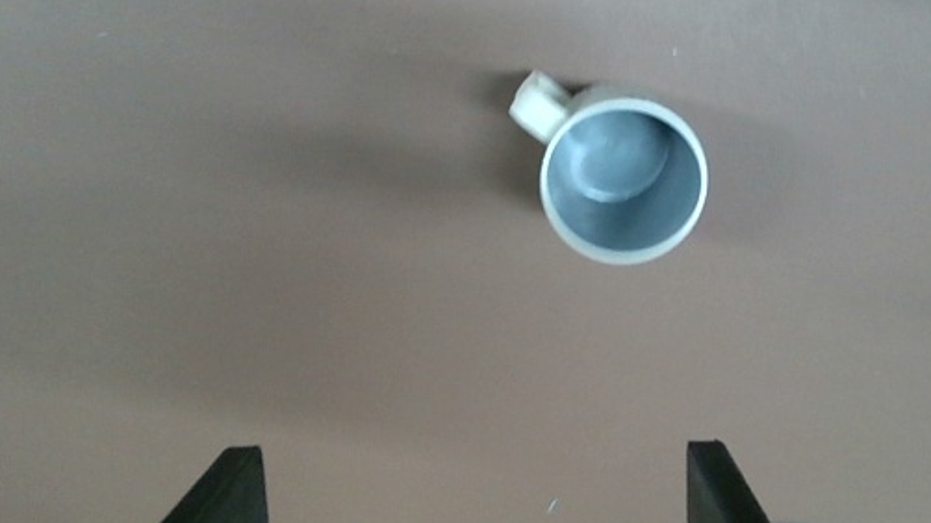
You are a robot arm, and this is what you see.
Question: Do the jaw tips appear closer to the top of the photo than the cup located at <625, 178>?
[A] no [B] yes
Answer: [A] no

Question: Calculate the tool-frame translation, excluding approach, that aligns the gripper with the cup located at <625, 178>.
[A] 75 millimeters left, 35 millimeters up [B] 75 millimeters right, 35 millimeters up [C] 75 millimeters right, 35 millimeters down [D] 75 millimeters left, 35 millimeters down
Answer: [B] 75 millimeters right, 35 millimeters up

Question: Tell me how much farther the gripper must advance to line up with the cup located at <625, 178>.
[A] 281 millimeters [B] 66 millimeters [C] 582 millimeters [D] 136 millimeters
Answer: [A] 281 millimeters

